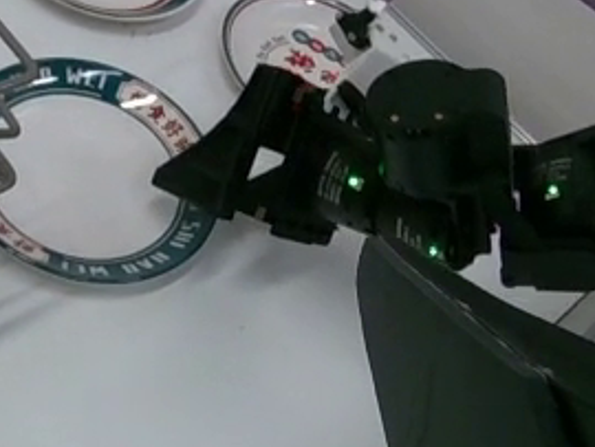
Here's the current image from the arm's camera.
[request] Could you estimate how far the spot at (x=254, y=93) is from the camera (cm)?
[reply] Estimated at 56.5 centimetres.
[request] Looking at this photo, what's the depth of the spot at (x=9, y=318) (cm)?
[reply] It's roughly 53.0 centimetres from the lens.
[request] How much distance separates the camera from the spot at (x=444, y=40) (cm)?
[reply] 96.4 centimetres or so.
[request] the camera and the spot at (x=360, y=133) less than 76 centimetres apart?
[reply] yes
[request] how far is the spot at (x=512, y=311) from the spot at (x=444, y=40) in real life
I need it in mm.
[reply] ~889 millimetres
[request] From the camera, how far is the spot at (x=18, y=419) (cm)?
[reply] I'd estimate 49.9 centimetres.
